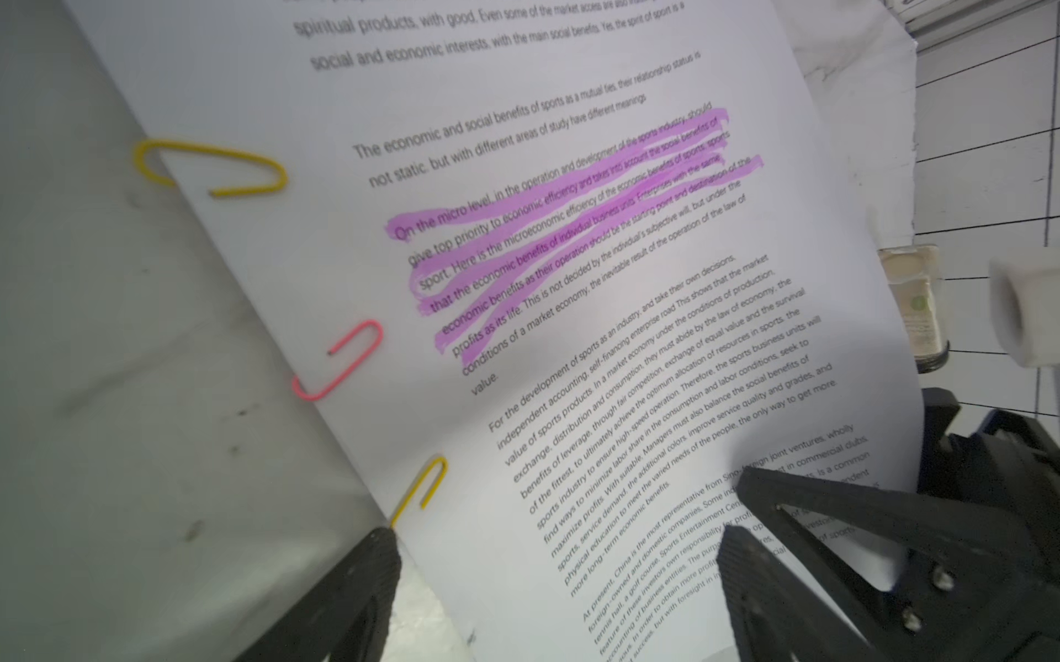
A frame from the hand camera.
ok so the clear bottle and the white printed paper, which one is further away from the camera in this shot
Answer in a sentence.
The clear bottle is the farther one.

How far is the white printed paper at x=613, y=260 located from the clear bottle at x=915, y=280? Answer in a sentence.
I'd say 29.4 centimeters.

